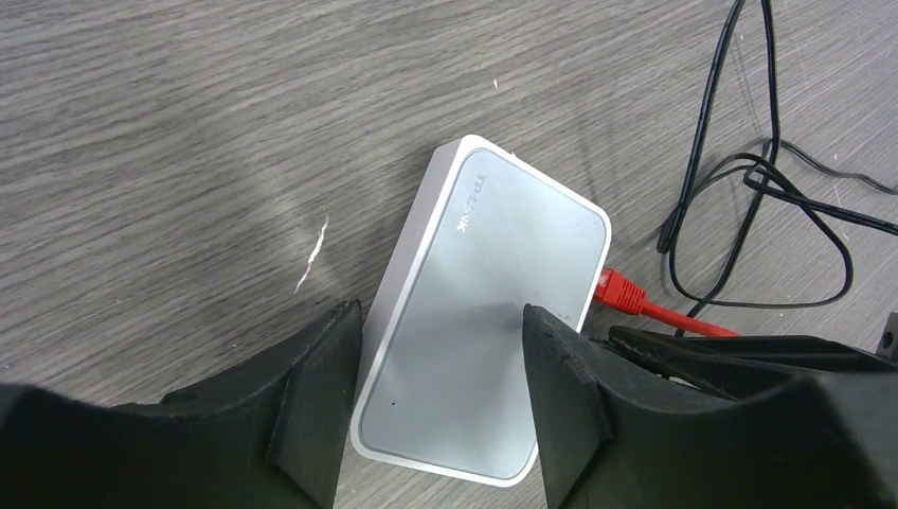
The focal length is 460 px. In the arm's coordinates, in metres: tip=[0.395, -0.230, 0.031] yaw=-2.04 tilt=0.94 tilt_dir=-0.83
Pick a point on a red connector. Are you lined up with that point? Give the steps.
Red connector: at (618, 294)
Where the gripper would land if it went straight down: (441, 312)
Offset right in the picture: about 0.072 m
Offset up in the picture: about 0.003 m
Picture right, in the arm's axes = (cos(yaw), sin(yaw)) = (cos(-2.04), sin(-2.04)) = (-0.452, -0.892)
Picture up, in the arm's axes = (-sin(yaw), cos(yaw)) = (0.892, -0.452)
Move = offset right * picture right + offset up * picture up = 0.072 * (-0.452, -0.892) + 0.003 * (0.892, -0.452) = (-0.030, -0.066) m
Target = tip + move = (0.395, -0.230) + (-0.030, -0.066) = (0.365, -0.296) m
Length of the move = sqrt((-0.030)^2 + (-0.066)^2) = 0.072 m
Lined up (within 0.02 m)? 0.072 >= 0.02, so no
